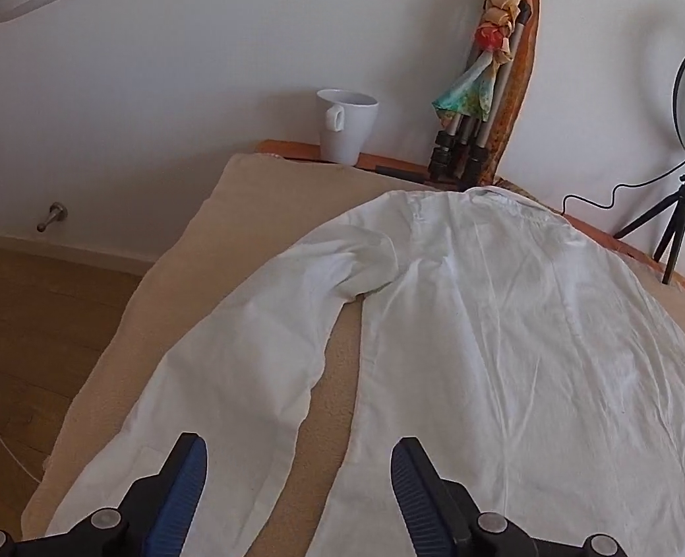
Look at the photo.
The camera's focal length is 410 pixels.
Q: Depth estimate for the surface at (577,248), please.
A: About 47.9 centimeters.
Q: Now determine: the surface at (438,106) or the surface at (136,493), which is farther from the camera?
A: The surface at (438,106).
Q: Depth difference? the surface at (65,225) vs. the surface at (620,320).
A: About 36.5 centimeters.
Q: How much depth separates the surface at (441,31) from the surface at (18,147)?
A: About 14.9 centimeters.
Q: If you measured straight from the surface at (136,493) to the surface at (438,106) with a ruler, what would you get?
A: About 52.4 centimeters.
